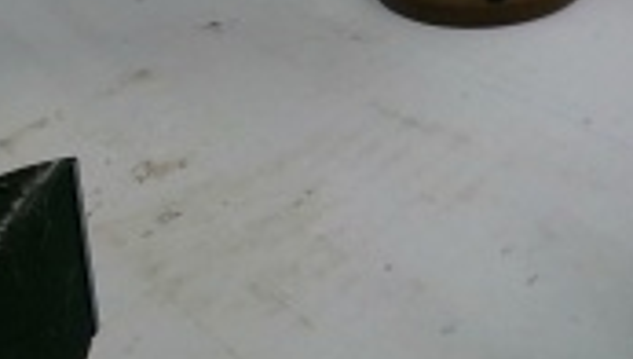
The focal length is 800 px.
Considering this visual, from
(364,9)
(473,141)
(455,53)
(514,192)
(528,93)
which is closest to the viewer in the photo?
(514,192)

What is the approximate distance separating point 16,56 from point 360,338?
25.4cm

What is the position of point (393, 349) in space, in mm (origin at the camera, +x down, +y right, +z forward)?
(49, 22, 225)

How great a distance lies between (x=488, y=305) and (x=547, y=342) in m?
0.021

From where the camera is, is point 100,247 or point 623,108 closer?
point 100,247

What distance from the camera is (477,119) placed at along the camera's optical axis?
31.0cm

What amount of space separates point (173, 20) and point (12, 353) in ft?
1.120

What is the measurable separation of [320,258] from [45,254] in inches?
6.67

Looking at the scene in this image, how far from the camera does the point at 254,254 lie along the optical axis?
26.3 cm

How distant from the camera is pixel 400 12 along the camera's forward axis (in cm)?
38.4

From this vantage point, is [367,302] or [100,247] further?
[100,247]

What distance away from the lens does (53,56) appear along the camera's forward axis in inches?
15.43

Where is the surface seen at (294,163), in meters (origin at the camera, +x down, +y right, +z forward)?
(-0.006, -0.008, 0.301)

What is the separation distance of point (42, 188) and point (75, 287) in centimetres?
1.4

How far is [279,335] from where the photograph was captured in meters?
0.234

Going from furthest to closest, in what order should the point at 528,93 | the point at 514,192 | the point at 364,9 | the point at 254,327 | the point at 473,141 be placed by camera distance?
the point at 364,9
the point at 528,93
the point at 473,141
the point at 514,192
the point at 254,327

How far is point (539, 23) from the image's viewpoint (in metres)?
0.365

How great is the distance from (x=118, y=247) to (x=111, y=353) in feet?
0.158

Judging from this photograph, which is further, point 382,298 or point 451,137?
point 451,137

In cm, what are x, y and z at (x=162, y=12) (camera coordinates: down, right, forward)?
(-8.5, -7.9, 41.7)

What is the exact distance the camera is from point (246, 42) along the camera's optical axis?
38.1 cm

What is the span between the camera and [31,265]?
0.293 feet

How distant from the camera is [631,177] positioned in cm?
27.3
